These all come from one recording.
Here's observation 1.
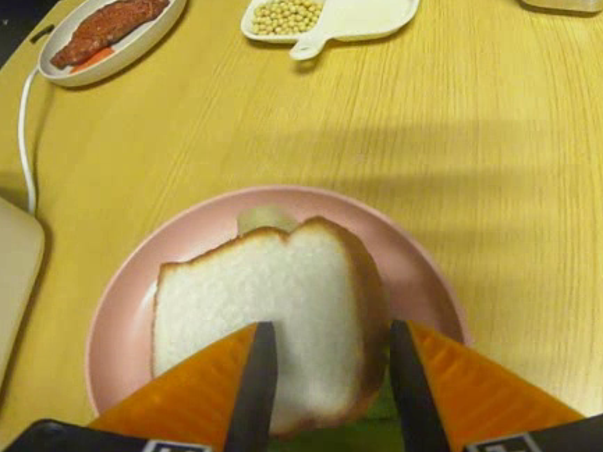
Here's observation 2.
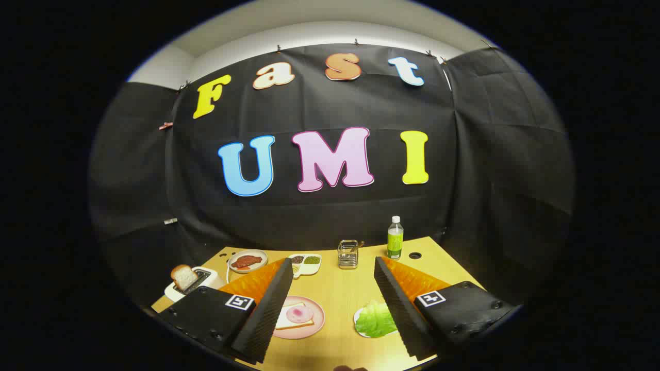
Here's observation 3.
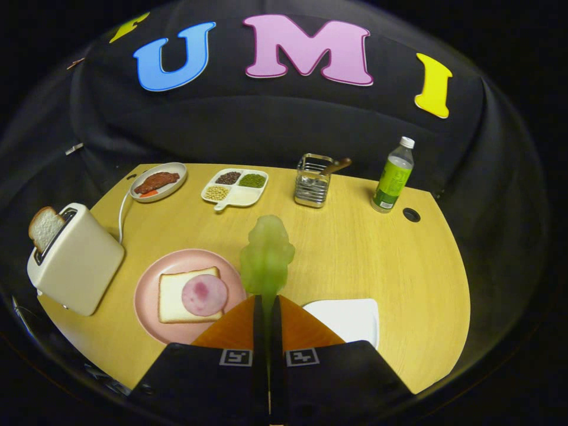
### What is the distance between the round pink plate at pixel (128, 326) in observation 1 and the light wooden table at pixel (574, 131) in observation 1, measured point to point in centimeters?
29.8 centimetres

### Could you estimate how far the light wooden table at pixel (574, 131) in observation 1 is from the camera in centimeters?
24.0 centimetres

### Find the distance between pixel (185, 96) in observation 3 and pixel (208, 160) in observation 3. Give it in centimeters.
29.9 centimetres

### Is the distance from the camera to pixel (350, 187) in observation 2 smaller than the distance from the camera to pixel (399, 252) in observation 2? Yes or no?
No

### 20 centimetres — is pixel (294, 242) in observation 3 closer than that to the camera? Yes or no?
No

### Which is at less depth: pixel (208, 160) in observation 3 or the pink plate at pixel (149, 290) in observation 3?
The pink plate at pixel (149, 290) in observation 3

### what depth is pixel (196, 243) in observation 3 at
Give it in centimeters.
37.4 centimetres

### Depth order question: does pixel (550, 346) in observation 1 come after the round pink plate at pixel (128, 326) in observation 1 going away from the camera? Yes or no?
No

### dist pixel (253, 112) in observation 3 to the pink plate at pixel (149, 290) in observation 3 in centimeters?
59.4 centimetres

